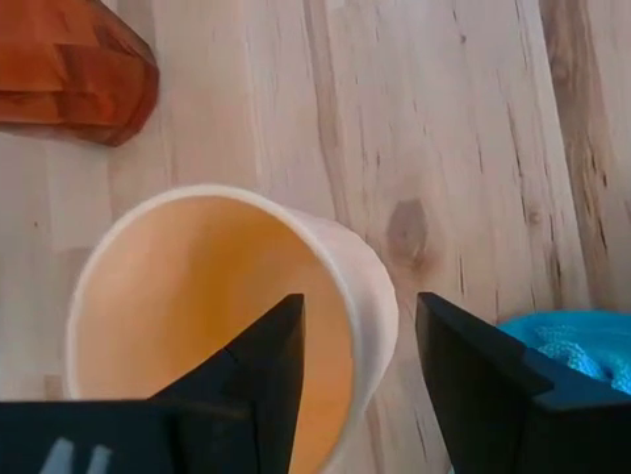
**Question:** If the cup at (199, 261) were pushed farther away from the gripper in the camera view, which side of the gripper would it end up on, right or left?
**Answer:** left

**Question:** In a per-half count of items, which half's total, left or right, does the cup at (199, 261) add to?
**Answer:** left

